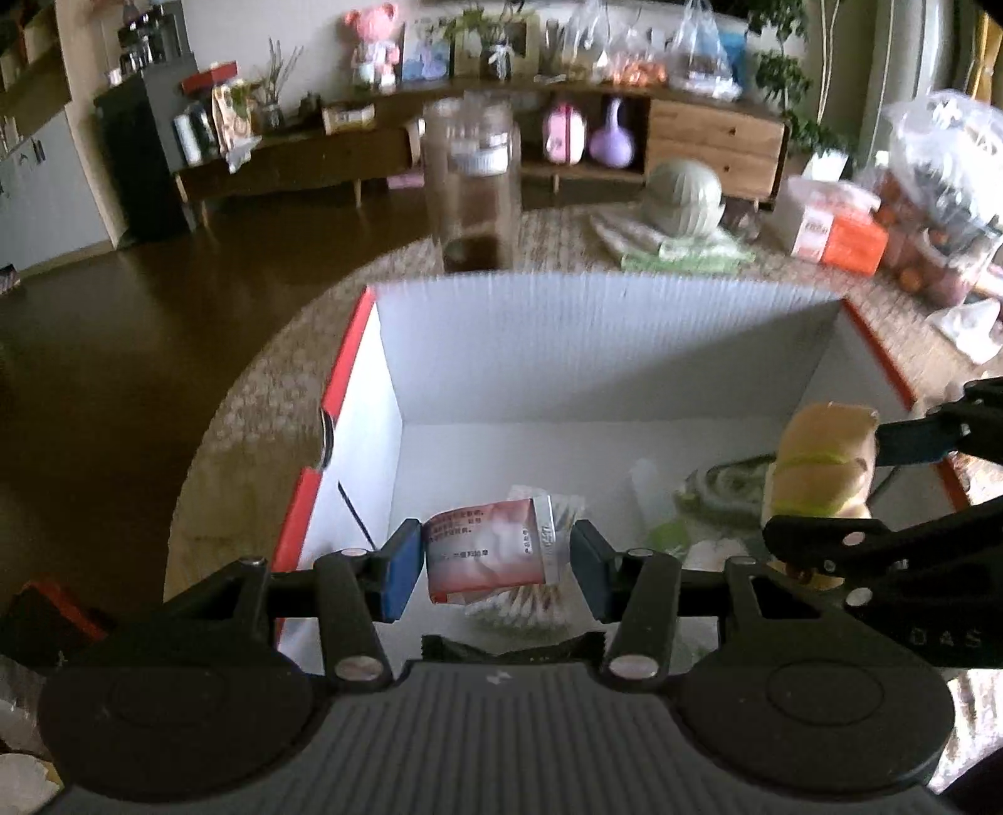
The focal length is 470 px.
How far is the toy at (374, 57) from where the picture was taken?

1.374 m.

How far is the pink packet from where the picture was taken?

0.140 m.

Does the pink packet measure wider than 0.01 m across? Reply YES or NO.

YES.

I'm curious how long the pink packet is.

0.041 m.

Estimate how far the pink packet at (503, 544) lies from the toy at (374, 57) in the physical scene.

1.941 m.

